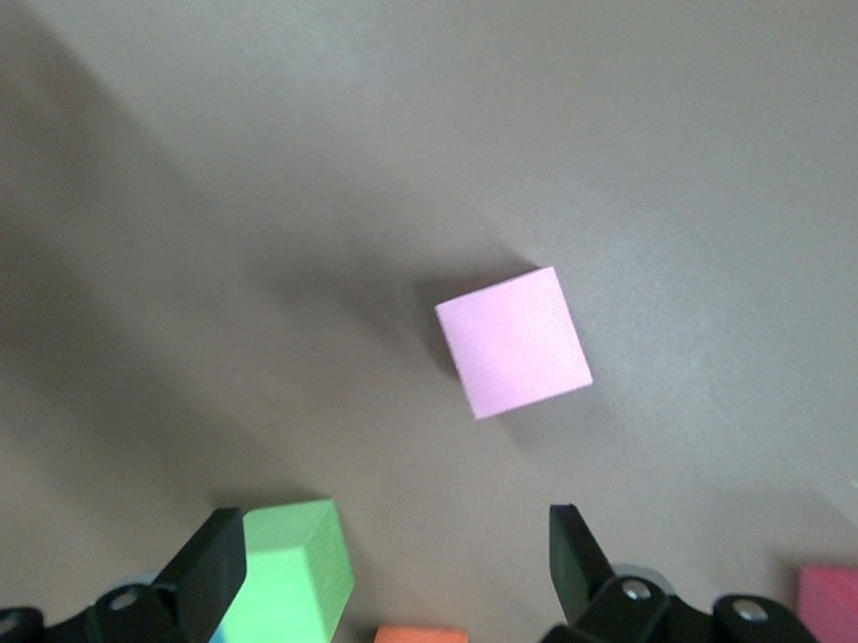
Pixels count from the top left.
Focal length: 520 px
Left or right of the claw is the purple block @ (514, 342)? right
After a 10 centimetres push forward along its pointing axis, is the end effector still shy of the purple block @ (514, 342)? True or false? false
